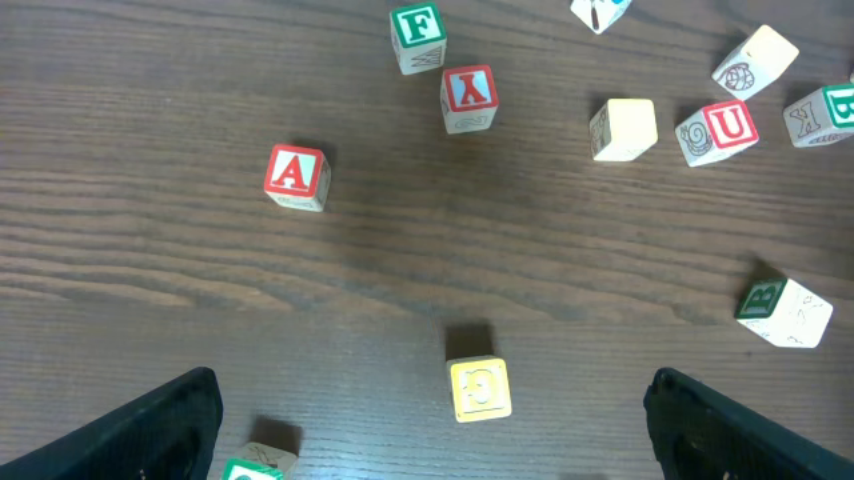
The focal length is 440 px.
Sweeping across the picture rightward, which of the block seen at (757, 62) or the yellow-faced cube seen at (478, 372) gets touched first?
the yellow-faced cube
Suppose the robot spins its wrist half a turn around the camera's viewing axis. Would the block seen at (757, 62) then appear right or left of the yellow-faced cube seen at (478, 372)?
left
Which is safer from a crop that removes the top part of the photo, the block seen at (757, 62) or the yellow-faced cube seen at (478, 372)?
the yellow-faced cube
